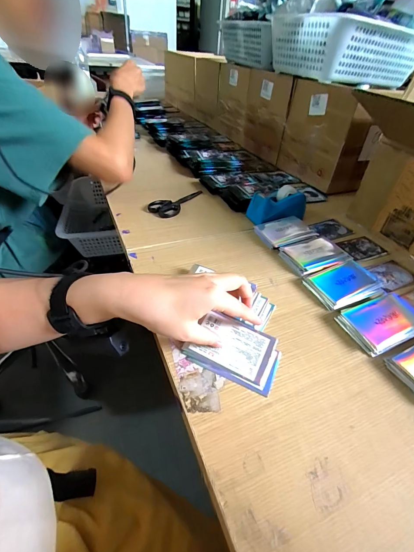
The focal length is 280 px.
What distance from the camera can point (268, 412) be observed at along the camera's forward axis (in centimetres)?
27.3

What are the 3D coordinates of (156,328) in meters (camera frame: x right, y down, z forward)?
(-0.048, 0.050, 0.261)

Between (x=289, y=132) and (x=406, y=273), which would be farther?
(x=289, y=132)

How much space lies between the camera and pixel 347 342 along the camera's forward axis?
0.346 m

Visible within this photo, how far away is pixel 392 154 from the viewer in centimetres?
50.3

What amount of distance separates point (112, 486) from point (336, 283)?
398 millimetres

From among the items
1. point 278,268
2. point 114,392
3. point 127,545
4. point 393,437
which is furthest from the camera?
point 114,392

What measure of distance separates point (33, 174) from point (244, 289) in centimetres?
44.2

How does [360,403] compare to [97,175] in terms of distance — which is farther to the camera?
[97,175]

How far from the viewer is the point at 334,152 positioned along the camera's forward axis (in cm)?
62.7

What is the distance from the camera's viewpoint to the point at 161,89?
1.544m

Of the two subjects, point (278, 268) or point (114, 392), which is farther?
point (114, 392)

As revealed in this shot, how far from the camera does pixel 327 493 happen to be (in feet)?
0.746

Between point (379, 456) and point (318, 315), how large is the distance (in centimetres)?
16.7

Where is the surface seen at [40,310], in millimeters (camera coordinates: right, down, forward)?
(-170, 35, 280)

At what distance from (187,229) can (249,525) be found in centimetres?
41.7

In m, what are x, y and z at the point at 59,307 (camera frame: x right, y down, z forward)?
(-0.147, 0.031, 0.273)

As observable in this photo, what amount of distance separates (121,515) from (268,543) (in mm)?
200

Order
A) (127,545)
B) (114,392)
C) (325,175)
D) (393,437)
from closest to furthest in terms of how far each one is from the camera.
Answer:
(393,437)
(127,545)
(325,175)
(114,392)

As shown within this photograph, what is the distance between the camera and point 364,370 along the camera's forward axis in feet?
1.046

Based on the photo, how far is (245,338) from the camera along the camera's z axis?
322mm

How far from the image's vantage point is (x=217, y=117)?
105.6 centimetres

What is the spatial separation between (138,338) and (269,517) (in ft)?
3.014
